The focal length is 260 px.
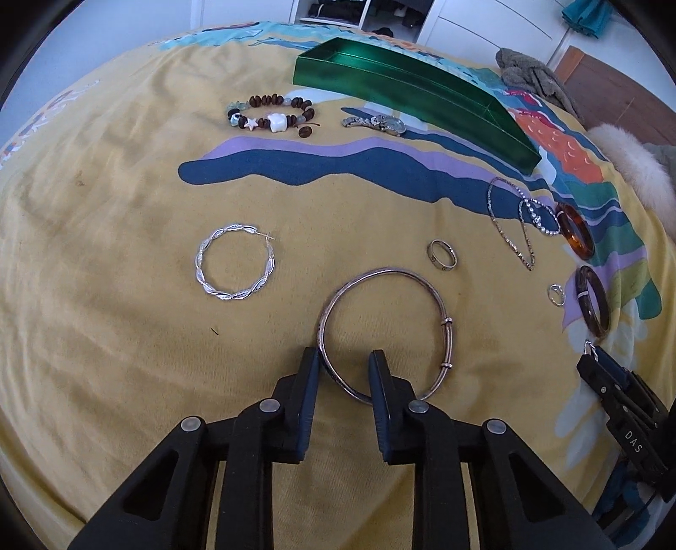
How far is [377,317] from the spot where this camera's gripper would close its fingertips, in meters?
0.028

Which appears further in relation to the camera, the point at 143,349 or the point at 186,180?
the point at 186,180

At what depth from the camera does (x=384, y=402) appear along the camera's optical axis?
0.259ft

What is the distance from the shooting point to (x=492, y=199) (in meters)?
0.189

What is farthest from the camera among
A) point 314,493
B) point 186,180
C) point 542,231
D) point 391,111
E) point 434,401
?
point 391,111

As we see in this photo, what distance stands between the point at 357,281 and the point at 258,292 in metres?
0.047

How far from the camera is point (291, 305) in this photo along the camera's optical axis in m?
0.114

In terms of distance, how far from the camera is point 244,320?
106 mm

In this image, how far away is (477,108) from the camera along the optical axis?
0.334m

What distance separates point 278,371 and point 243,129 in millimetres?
174

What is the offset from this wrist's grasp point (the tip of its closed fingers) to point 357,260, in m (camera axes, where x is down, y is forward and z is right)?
(-0.049, 0.000, 0.007)

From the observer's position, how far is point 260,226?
5.00 inches

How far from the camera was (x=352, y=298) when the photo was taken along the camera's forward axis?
122 mm

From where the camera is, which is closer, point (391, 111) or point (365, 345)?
point (365, 345)

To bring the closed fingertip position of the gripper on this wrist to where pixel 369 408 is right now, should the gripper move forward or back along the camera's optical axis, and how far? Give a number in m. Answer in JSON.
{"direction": "back", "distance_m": 0.028}

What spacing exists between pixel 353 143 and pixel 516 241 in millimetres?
148

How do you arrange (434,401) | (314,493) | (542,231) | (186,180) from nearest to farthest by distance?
(314,493) < (434,401) < (186,180) < (542,231)

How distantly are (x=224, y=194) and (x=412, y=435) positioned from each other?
14.7 centimetres

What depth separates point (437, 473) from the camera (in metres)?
0.047

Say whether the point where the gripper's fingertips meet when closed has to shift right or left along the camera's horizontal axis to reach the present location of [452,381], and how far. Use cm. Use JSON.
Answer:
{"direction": "right", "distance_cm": 5.4}

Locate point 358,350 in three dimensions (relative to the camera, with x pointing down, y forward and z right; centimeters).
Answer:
(2.7, 11.3, 0.7)

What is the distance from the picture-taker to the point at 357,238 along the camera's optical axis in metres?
0.136

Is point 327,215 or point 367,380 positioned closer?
point 367,380

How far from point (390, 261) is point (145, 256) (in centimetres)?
13.2

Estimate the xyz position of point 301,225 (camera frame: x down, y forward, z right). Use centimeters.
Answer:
(-3.3, 13.2, -2.2)

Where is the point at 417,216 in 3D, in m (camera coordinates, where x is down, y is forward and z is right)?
(-0.045, 0.154, 0.046)

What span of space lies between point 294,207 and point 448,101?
208 millimetres
